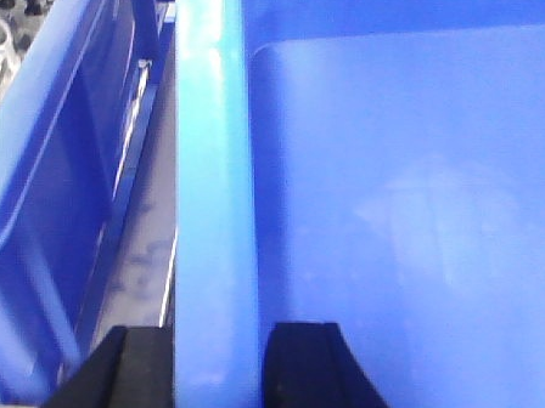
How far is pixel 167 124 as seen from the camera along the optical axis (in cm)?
43.0

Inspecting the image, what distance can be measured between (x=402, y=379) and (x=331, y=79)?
0.159 metres

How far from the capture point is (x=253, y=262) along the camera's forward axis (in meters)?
0.129

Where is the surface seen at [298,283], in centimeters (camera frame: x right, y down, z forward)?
(1.2, 3.7, 28.7)

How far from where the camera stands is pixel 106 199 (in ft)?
1.239

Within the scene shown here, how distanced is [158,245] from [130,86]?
0.380ft

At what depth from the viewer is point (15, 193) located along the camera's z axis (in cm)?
21.7

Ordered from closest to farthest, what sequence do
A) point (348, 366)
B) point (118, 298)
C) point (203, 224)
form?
point (348, 366) → point (203, 224) → point (118, 298)

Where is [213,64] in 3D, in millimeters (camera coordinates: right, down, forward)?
(-16, -38, 165)

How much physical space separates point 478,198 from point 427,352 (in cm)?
8.1

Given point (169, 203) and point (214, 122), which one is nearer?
point (214, 122)

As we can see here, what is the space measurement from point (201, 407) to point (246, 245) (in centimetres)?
4.5

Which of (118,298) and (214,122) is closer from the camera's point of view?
(214,122)

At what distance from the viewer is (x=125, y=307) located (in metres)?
0.362

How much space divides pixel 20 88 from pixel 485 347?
22.5 centimetres

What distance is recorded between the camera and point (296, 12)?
0.334 metres

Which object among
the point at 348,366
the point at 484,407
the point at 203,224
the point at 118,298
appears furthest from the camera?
the point at 118,298

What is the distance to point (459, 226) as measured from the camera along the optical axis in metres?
0.297

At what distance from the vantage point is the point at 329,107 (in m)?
0.324

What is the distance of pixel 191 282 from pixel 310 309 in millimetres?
169

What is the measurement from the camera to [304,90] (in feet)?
1.084

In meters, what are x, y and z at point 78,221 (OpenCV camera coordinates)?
(-0.108, 0.010, 0.330)

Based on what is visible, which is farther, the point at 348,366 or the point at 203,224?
the point at 203,224
